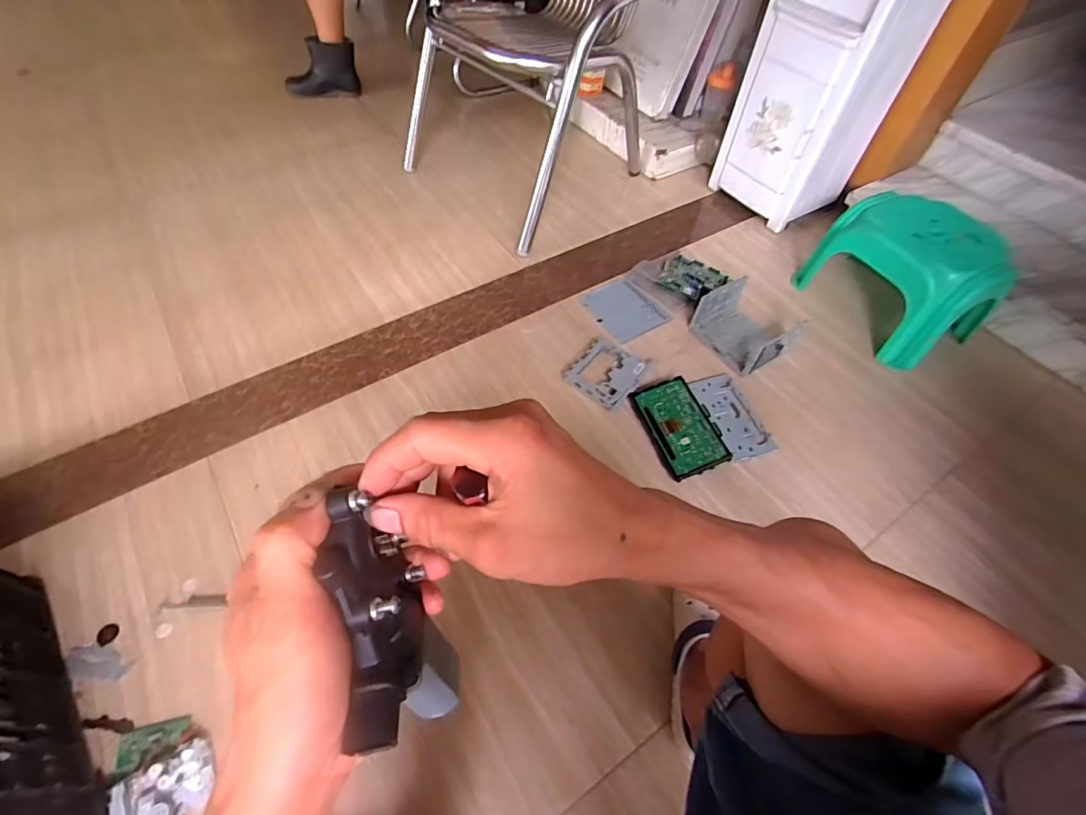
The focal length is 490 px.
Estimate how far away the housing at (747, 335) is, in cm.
107.7
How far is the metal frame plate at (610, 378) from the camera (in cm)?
103.7
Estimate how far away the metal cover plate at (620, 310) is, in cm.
116.5
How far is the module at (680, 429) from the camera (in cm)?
96.8
